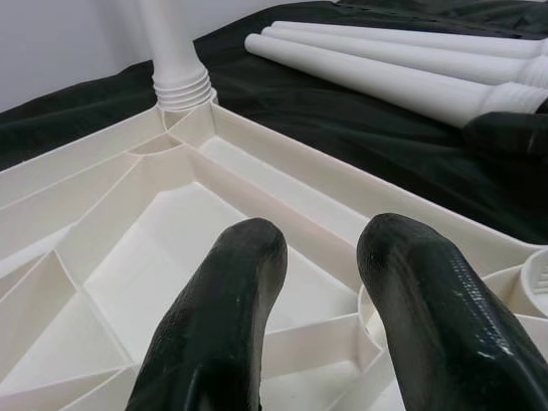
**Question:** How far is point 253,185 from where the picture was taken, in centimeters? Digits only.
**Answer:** 27.1

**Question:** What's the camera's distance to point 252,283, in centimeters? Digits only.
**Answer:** 7.0

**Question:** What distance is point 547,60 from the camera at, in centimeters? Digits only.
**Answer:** 33.0

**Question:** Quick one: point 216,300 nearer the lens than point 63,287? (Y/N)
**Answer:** Y

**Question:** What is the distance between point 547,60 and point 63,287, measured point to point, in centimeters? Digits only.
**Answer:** 39.3

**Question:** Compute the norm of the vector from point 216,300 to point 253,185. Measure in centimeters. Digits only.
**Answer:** 20.8

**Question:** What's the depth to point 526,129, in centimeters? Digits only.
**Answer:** 24.0

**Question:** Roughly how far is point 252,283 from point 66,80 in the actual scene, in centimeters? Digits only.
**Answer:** 51.5

